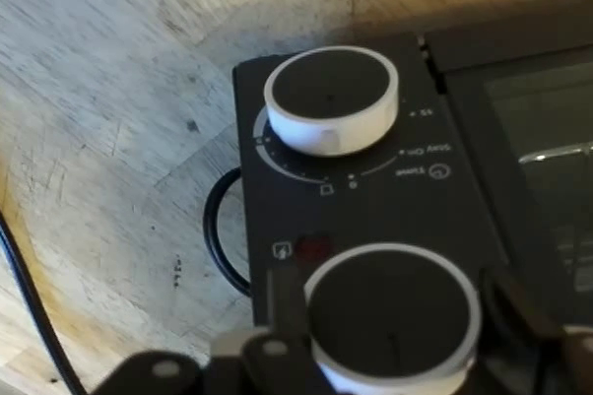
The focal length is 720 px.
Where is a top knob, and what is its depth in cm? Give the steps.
Position in the image: (330, 91)
Edges: (265, 101), (398, 101)
Apparent size = 398 - 265 = 133 px
True size ~ 3.9 cm
Distance = focal length * true size / apparent size = 720 * 3.9 / 133 = 21.1 cm
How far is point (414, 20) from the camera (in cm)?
29.1
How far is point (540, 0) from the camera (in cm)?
28.8
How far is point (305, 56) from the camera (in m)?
0.23
